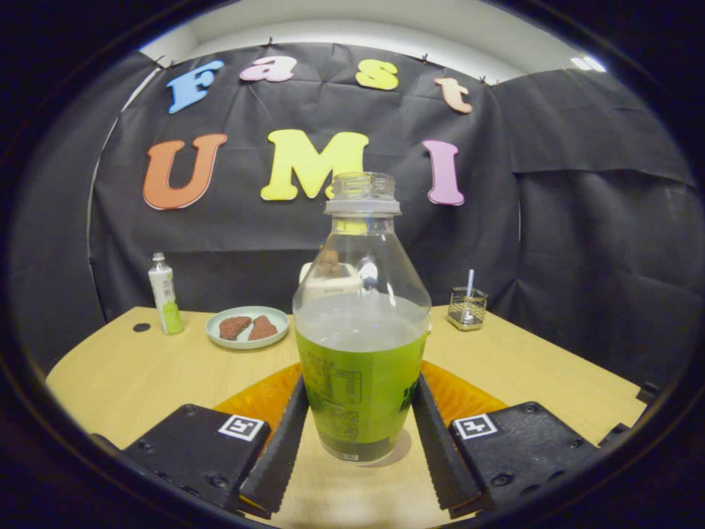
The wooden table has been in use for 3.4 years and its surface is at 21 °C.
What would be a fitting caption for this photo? A gripper's jaws surround an open bottle with a green label at a wooden table, in front of colourful letters on a black backdrop.
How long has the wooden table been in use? The wooden table has been in use for 3.4 years.
Can you tell how far the surface at (208, 119) is from the camera (cm)? Number only. 56.8
Which has the lower depth value, the surface at (516, 135) or the surface at (204, 237)? surface at (204, 237)
Work out which of the surface at (217, 135) and the point at (467, 397) is closer to the camera. point at (467, 397)
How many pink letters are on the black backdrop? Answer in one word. Two
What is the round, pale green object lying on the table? A plate
